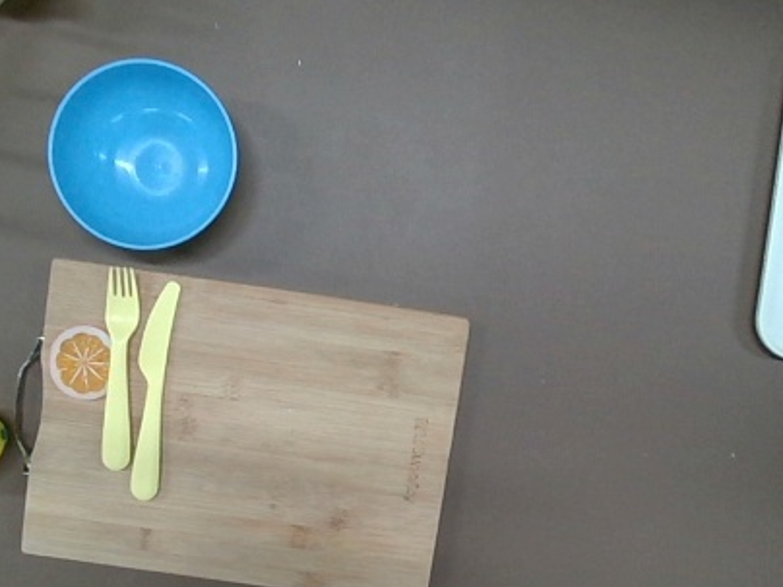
Width of the orange seen at (82, 349) greater than 2.7 centimeters?
yes
